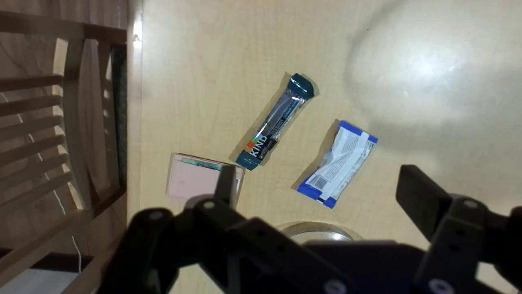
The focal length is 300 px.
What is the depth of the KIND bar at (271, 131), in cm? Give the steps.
Physical span ≈ 15.9 cm
Edges: (247, 168), (307, 79)
Span in pixels = sqrt((307 - 247)^2 + (168 - 79)^2) = 107 px
Distance from the camera = focal length * physical span / span in pixels = 300 * 15.9 / 107 = 44.6 cm
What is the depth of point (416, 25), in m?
0.430
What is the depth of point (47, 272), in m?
1.343
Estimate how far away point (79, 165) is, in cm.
72.9
